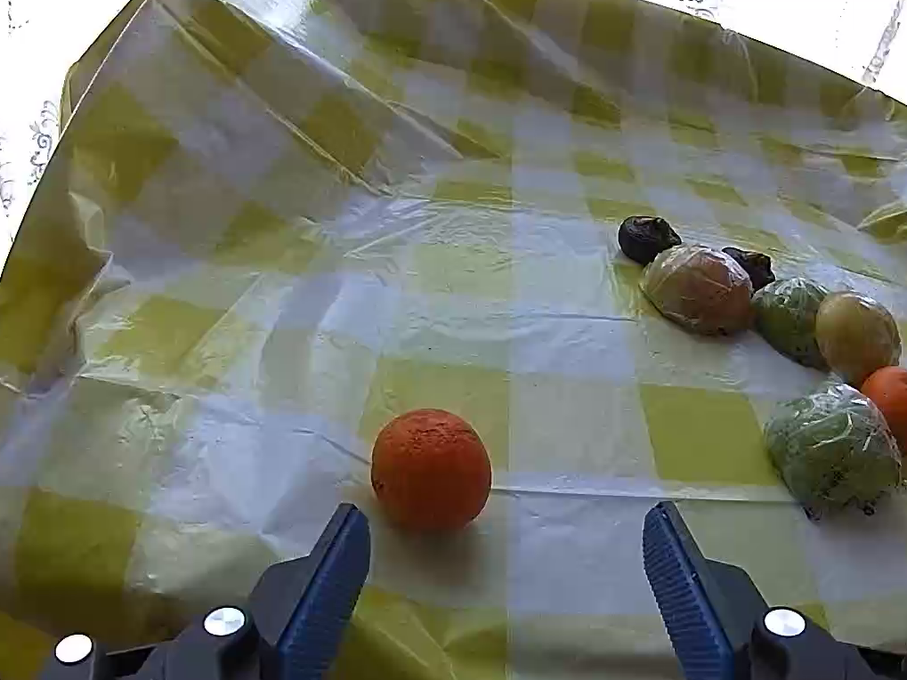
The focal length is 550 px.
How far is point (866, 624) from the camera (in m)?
0.155
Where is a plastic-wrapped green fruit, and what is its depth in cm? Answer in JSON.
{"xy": [831, 447], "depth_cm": 18.6}
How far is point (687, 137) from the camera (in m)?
0.540
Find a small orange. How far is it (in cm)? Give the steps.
Position in the image: (429, 469)
Edges: (429, 408), (432, 533)
Size in pixels = √((432 − 429)² + (533 − 408)²) = 125 px
Physical size ≈ 3.7 cm
Distance from the camera = focal length × physical size / size in pixels = 550 × 3.7 / 125 = 16.3 cm
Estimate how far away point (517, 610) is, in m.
0.153
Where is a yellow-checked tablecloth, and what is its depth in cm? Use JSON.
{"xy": [347, 321], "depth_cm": 23.8}
